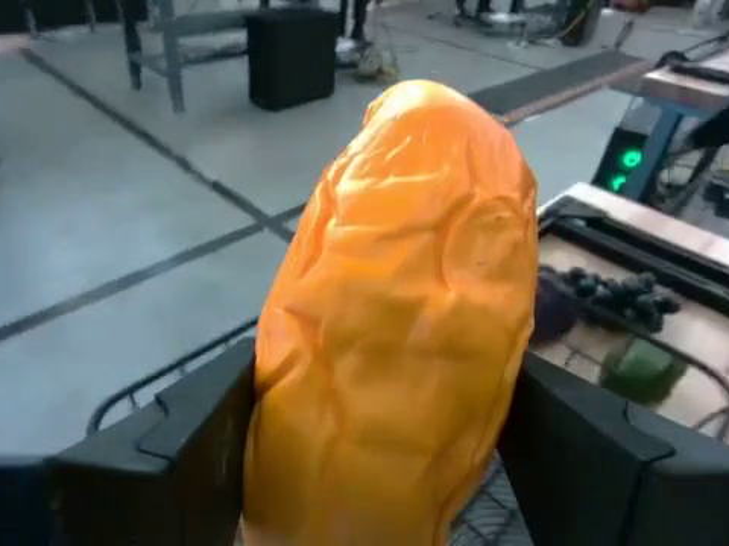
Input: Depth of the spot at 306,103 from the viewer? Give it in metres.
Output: It's roughly 3.278 metres from the lens.
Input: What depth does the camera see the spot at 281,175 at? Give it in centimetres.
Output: About 242.8 centimetres.
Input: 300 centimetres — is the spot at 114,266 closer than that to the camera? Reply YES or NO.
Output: YES
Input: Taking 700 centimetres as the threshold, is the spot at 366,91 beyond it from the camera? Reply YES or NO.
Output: NO
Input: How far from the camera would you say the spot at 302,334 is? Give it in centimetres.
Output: Roughly 8.2 centimetres.
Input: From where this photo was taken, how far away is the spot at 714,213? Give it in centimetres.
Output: It's about 222.6 centimetres away.
